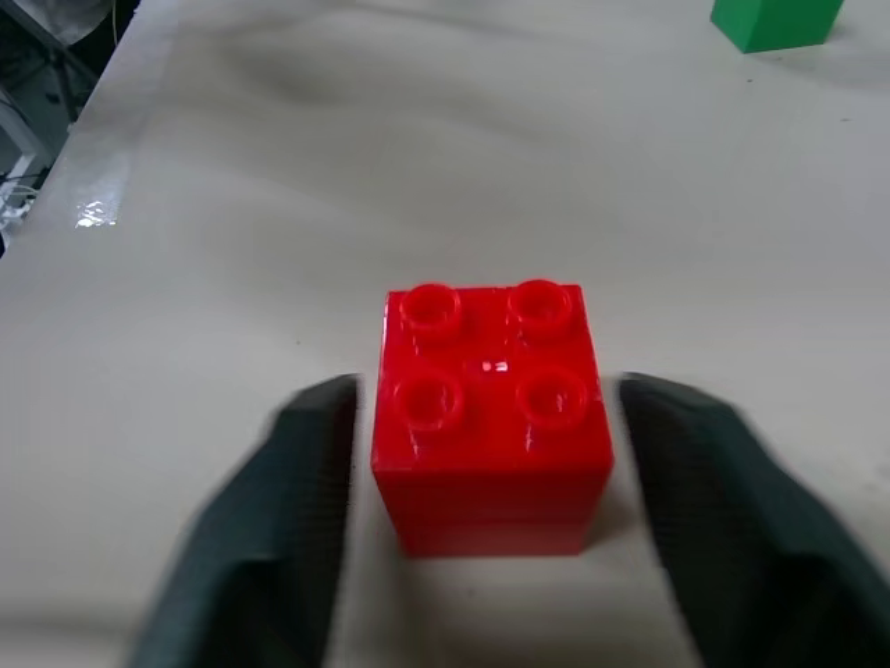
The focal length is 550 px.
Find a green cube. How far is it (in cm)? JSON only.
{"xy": [755, 24], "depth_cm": 19.0}
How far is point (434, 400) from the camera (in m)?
0.08
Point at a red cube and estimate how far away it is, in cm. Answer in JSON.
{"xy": [492, 446], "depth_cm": 7.4}
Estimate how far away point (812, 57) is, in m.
0.19
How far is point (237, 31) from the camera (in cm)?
23.5
